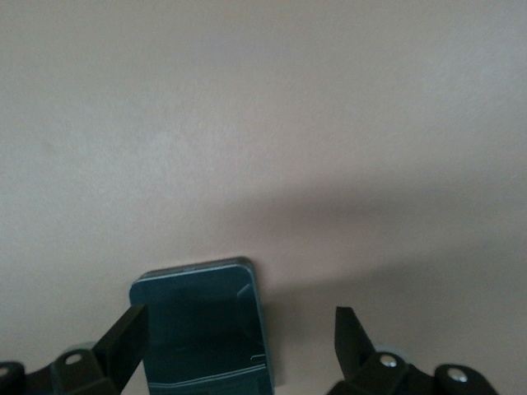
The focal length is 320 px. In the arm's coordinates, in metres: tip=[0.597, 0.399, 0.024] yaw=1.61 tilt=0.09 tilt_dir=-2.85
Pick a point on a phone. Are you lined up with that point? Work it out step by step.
Phone: at (207, 325)
Spot straight below the gripper: (246, 303)
Gap right in the picture: about -0.024 m
Gap up in the picture: about -0.013 m
Picture right, in the arm's axes = (cos(yaw), sin(yaw)) = (cos(1.61), sin(1.61)) = (-0.039, 0.999)
Picture up, in the arm's axes = (-sin(yaw), cos(yaw)) = (-0.999, -0.039)
Move = gap right * picture right + gap up * picture up = -0.024 * (-0.039, 0.999) + (-0.013) * (-0.999, -0.039) = (0.014, -0.023) m
Target = tip + move = (0.597, 0.399) + (0.014, -0.023) = (0.611, 0.376) m
Distance to move = sqrt(0.014^2 + (-0.023)^2) = 0.027 m
Lined up (within 0.02 m)? 0.027 >= 0.02, so no
